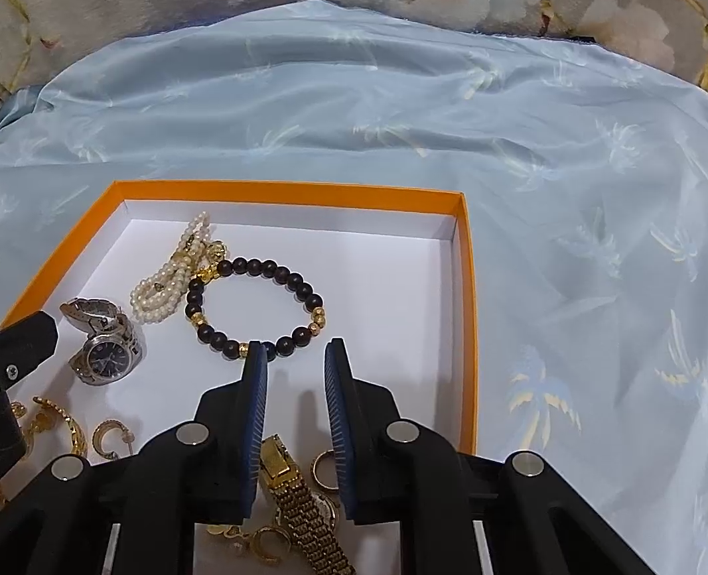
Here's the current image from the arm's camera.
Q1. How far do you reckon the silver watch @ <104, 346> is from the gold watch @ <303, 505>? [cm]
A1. ~10.8 cm.

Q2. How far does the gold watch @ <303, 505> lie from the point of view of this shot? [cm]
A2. ~12.4 cm.

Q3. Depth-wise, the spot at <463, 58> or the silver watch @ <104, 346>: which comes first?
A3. The silver watch @ <104, 346>.

